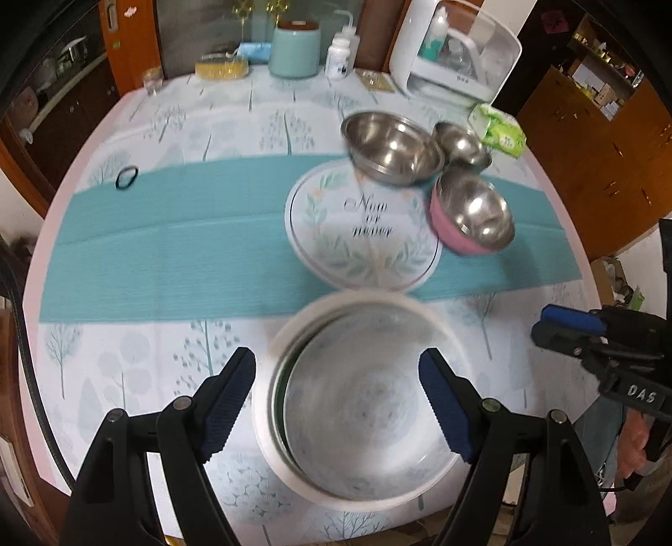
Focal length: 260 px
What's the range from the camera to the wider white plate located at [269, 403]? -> around 20.0cm
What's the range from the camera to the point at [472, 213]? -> around 29.8cm
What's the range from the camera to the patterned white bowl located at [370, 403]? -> around 21.7cm
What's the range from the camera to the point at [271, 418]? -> around 19.6cm
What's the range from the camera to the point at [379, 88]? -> around 44.8cm
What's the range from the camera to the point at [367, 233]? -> around 29.8cm
